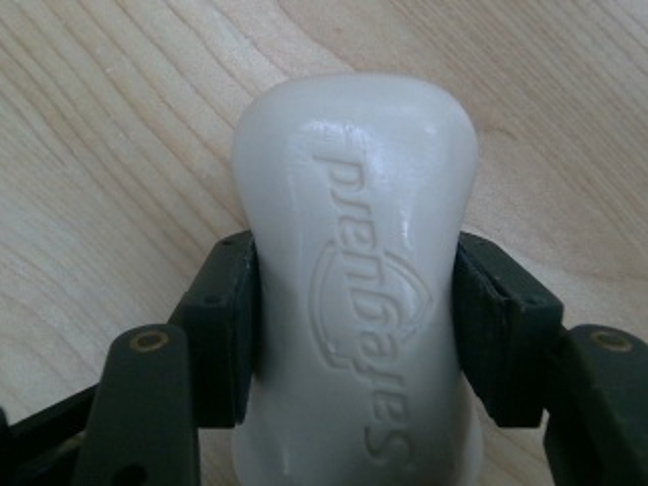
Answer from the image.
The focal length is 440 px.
**Work out how far the surface at x=403, y=337 is from the camera's viewpoint.**
It's roughly 7.2 cm from the lens.

**depth check: the surface at x=276, y=436 beyond the surface at x=90, y=39?**
no

**Please tell me the depth of the surface at x=296, y=23 as seen from the camera.**
11.1 cm from the camera.

**The surface at x=160, y=55 closer than the surface at x=420, y=379?**
no

**Compute the depth of the surface at x=96, y=59 in camera coordinates.**
Roughly 11.1 cm from the viewpoint.

**Please compute the straight-line distance between the surface at x=160, y=55 and the surface at x=90, y=39.**
Roughly 1.9 cm in a straight line.

**How far does the surface at x=96, y=59 sit from the surface at x=403, y=337?**
Around 10.2 cm.

